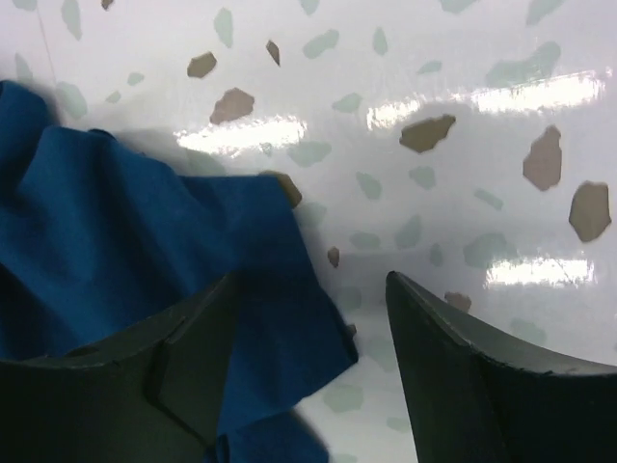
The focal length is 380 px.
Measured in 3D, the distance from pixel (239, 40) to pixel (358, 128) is 0.057 m.
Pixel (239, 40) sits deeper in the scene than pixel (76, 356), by 0.075 m.
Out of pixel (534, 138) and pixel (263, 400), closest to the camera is pixel (534, 138).
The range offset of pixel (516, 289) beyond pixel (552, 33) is 0.021 m.
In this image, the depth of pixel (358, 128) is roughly 0.140 m.
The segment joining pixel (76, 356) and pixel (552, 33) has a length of 0.154 m.
